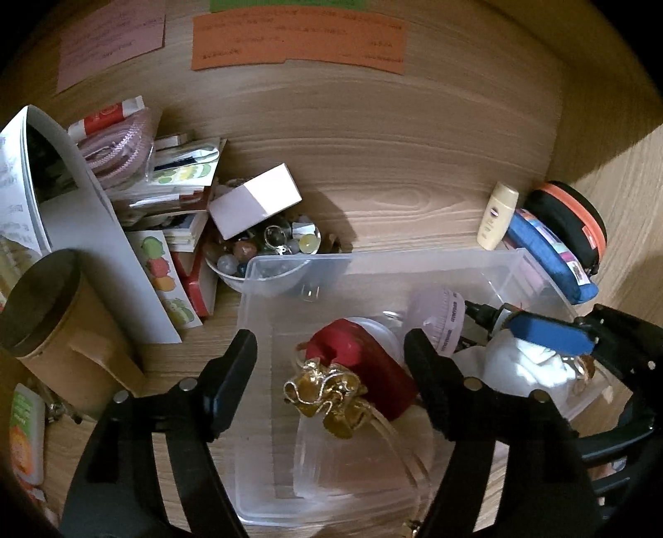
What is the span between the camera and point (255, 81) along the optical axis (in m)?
0.18

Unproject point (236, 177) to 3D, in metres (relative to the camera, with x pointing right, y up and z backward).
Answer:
(-0.095, 0.090, -0.233)

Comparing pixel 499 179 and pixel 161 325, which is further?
pixel 499 179

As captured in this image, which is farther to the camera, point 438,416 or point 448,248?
point 448,248

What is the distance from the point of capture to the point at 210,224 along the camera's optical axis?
196 millimetres

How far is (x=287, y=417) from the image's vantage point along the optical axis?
0.15 m

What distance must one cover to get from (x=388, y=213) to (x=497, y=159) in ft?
0.60

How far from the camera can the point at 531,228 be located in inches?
10.52

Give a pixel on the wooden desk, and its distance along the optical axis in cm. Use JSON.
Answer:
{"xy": [394, 165], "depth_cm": 26.3}

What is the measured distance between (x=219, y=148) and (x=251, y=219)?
0.218 ft

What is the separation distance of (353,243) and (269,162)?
0.468 feet

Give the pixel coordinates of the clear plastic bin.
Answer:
[414,265]

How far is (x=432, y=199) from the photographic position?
0.30 meters

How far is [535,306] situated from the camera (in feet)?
0.60

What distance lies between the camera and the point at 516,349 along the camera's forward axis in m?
0.13

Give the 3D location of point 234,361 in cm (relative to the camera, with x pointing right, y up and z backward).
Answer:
(-3.6, -3.5, -8.6)

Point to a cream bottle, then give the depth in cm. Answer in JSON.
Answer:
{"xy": [497, 215], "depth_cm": 29.3}

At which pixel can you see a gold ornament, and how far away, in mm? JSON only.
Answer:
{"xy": [327, 389], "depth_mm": 93}

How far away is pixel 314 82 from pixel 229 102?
8.0 centimetres

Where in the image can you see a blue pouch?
(551, 257)

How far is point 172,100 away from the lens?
164 millimetres

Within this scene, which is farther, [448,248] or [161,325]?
[448,248]
